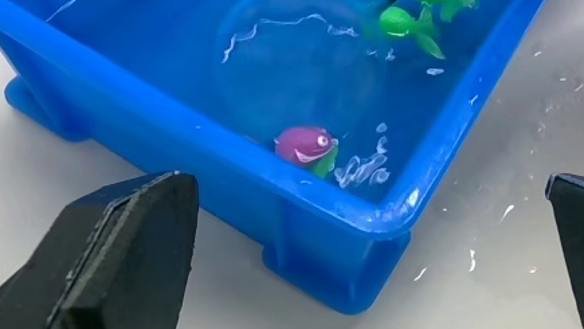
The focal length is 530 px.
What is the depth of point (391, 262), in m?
0.21
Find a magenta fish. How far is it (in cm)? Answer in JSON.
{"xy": [301, 145], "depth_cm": 21.7}
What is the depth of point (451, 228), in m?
0.23
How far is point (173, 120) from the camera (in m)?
0.15
